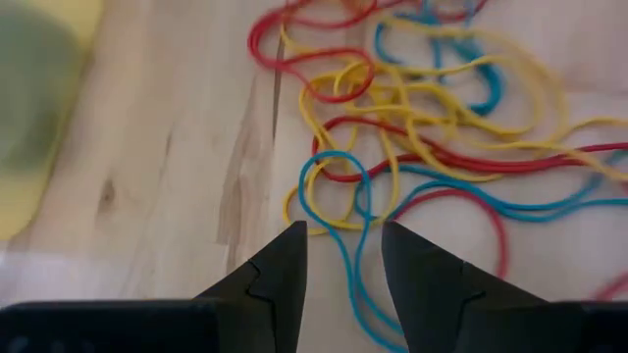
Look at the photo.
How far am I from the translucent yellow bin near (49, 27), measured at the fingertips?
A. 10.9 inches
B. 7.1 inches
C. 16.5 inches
B.
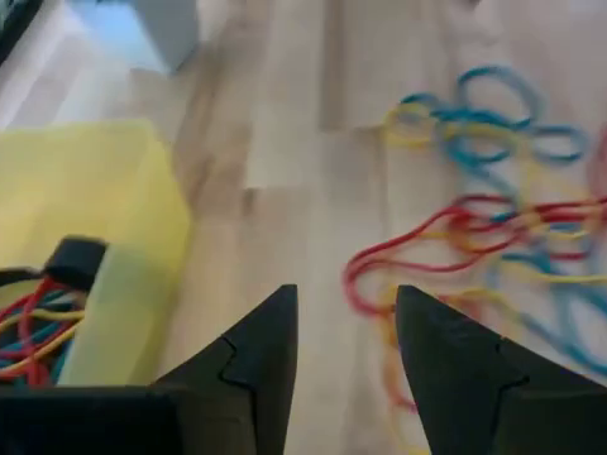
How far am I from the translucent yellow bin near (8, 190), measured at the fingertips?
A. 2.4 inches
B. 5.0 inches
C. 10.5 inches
C.
